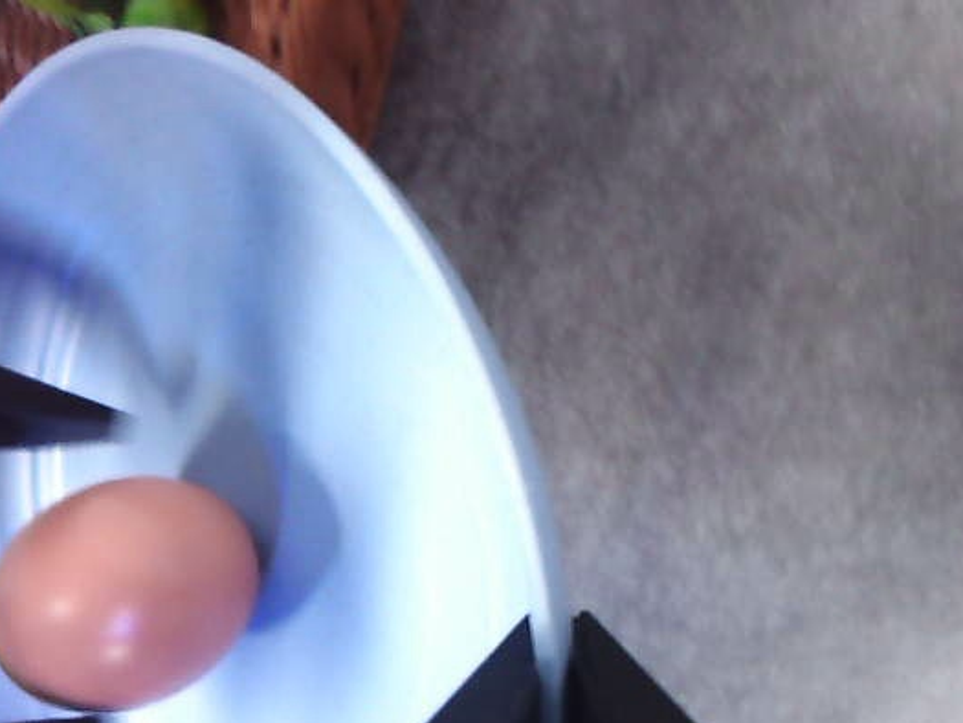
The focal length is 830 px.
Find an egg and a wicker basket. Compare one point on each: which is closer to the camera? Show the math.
Egg: at (125, 588), depth ≈ 15.5 cm
Wicker basket: at (332, 46), depth ≈ 23.5 cm
Comparison: 15.5 < 23.5
Closer: egg
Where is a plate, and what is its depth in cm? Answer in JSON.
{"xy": [182, 252], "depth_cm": 17.0}
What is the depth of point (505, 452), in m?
0.100
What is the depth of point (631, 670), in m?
0.102
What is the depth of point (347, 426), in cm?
16.0
